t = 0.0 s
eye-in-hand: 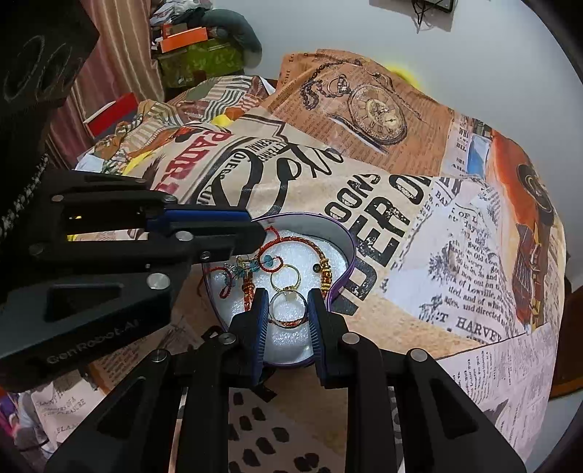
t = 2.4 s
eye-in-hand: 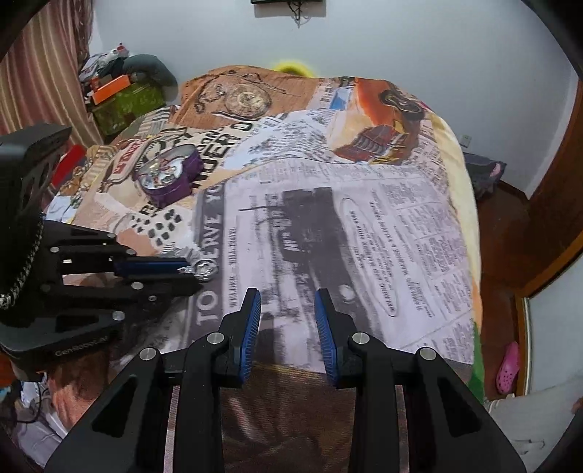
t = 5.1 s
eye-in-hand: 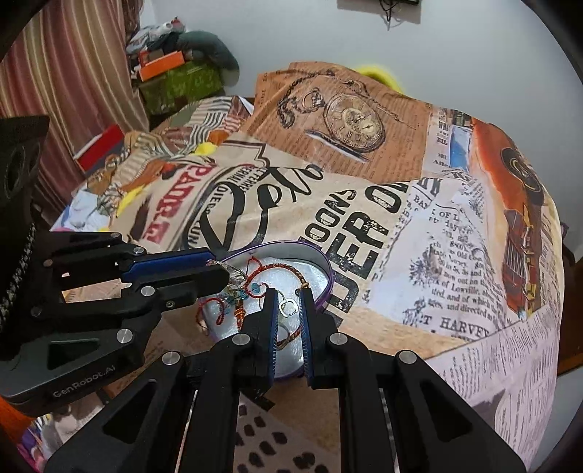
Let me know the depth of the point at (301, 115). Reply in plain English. Its depth is about 14.7 inches.
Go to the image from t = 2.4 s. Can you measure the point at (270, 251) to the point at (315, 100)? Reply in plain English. About 23.2 inches apart.
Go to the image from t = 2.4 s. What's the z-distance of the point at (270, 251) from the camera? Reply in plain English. I'd estimate 7.2 inches.
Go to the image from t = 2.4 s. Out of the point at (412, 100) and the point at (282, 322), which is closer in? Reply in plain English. It's the point at (282, 322).
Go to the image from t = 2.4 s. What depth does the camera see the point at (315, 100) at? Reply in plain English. Close to 22.7 inches.
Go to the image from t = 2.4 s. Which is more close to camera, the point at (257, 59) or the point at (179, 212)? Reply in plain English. That's the point at (179, 212).
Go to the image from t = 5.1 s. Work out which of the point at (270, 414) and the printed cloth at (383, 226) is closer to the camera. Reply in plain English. The point at (270, 414), it seems.
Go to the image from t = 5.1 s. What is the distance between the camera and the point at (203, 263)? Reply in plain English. The point at (203, 263) sits about 5.2 inches away.
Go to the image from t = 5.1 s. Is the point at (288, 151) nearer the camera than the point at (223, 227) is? Nope.
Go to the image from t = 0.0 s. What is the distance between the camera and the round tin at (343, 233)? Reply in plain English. Close to 5.8 inches.
